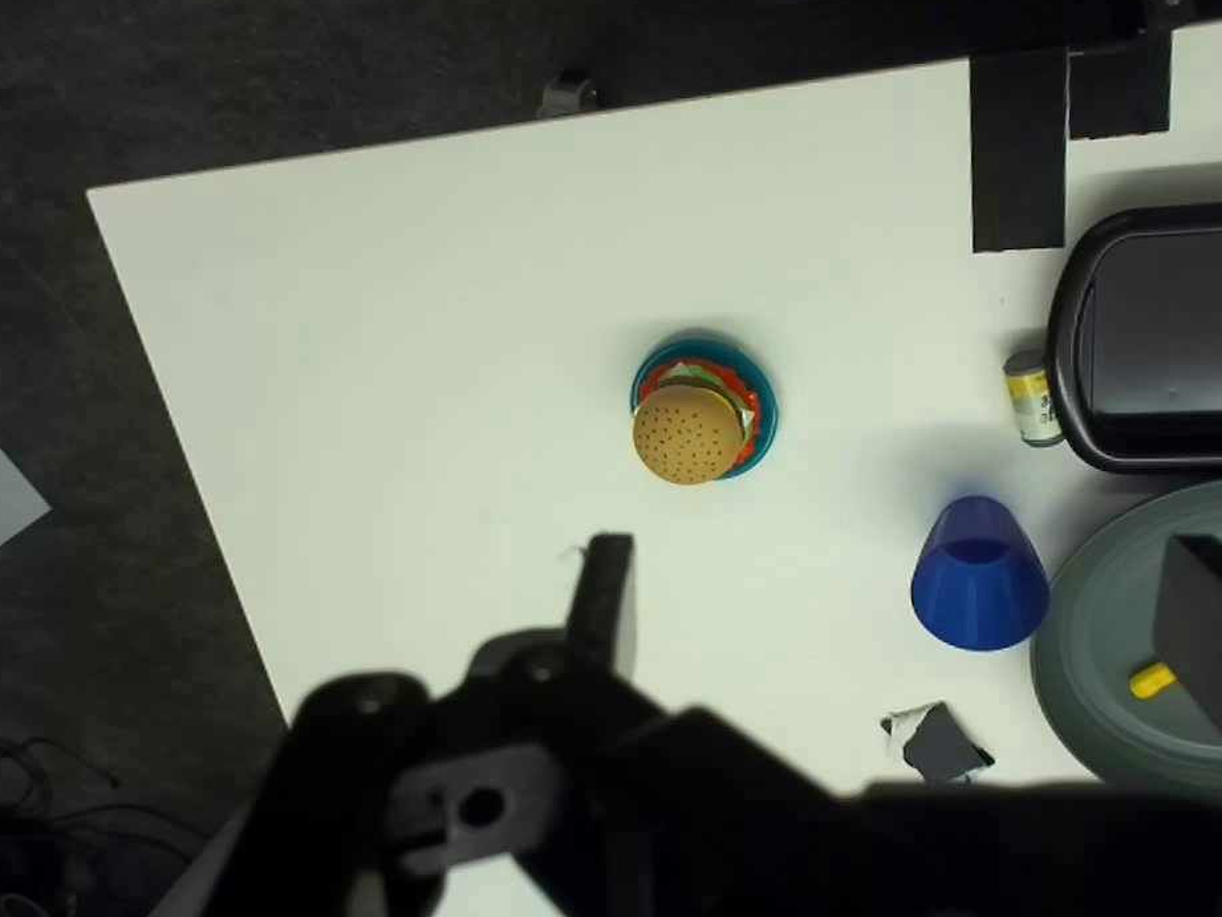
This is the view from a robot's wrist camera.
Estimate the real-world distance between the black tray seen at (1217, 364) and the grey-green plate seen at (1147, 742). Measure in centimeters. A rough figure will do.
about 27 cm
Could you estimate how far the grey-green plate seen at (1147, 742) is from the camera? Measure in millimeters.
about 661 mm
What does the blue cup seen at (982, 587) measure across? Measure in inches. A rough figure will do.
about 3 in
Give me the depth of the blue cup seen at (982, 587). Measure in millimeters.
about 568 mm
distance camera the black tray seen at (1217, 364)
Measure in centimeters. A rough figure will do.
about 56 cm
